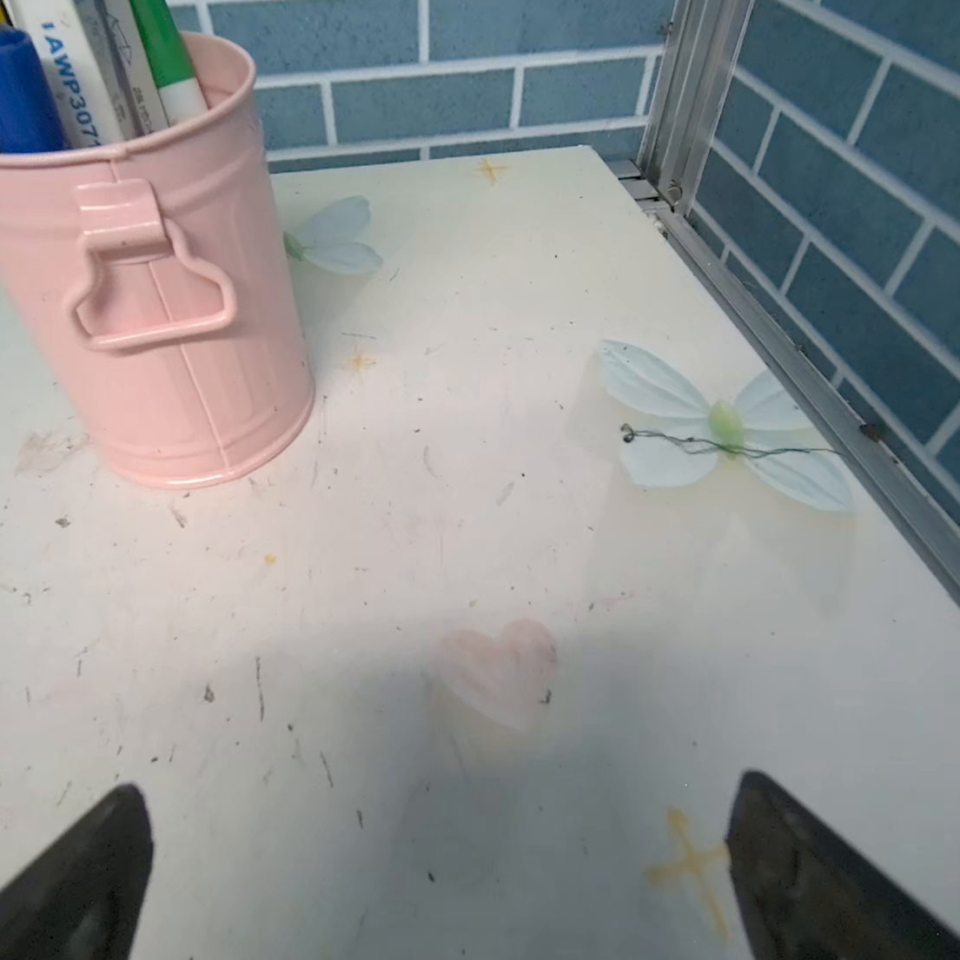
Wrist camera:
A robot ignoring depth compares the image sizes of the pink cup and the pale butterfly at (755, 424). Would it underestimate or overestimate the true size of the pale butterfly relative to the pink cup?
underestimate

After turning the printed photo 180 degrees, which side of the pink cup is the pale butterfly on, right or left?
left

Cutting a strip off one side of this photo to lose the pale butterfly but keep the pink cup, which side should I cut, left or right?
right

